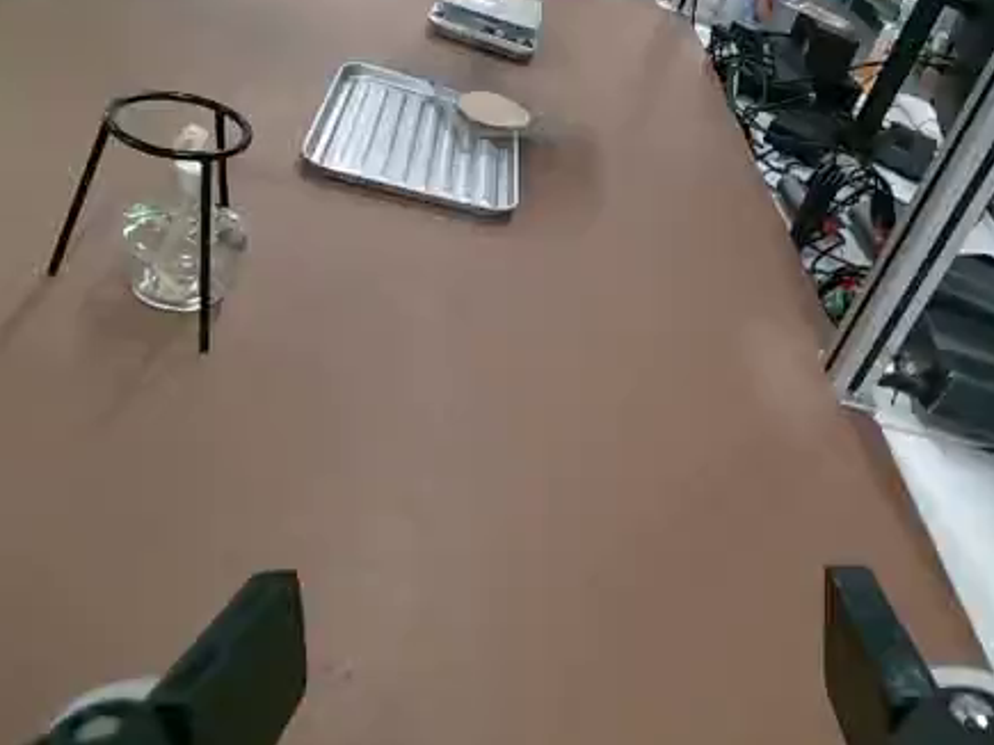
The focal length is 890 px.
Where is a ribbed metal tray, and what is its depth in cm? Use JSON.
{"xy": [391, 131], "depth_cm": 88.3}
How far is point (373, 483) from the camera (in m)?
0.512
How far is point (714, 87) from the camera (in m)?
1.403
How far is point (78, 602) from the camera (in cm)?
39.7
